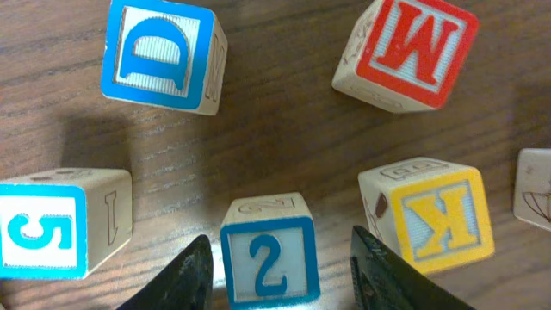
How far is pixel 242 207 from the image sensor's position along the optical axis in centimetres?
10.3

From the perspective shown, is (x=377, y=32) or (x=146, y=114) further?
(x=146, y=114)

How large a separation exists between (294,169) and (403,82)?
0.174ft

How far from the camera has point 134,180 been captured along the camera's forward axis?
0.116m

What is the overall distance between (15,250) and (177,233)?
0.167 ft

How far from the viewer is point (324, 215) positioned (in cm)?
11.9

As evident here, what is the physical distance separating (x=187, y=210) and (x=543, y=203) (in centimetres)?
14.1

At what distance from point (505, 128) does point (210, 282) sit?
0.135 m

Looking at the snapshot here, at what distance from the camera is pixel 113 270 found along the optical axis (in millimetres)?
118

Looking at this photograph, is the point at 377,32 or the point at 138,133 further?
the point at 138,133

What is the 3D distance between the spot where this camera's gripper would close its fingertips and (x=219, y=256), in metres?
0.035

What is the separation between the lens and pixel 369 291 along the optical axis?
82 millimetres

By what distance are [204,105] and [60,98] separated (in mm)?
69

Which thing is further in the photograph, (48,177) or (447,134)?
(447,134)

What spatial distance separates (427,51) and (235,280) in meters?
0.092

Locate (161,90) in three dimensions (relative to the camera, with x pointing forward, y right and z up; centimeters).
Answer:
(8.2, -3.3, 1.9)

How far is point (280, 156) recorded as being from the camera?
0.117m

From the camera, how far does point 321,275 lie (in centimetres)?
12.1

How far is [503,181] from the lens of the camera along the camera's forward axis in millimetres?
120

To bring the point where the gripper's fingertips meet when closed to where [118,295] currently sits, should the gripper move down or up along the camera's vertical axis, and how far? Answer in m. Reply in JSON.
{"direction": "down", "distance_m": 0.027}

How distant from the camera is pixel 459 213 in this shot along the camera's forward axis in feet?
0.290

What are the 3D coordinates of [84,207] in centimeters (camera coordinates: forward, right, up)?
(8.5, -5.8, -1.6)

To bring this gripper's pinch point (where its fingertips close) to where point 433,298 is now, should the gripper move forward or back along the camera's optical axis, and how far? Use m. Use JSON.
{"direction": "back", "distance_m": 0.040}

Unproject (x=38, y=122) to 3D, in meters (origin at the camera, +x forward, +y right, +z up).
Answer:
(0.112, -0.095, 0.013)

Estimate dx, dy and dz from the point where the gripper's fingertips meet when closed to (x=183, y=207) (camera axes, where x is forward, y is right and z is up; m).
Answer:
(0.022, -0.037, 0.012)
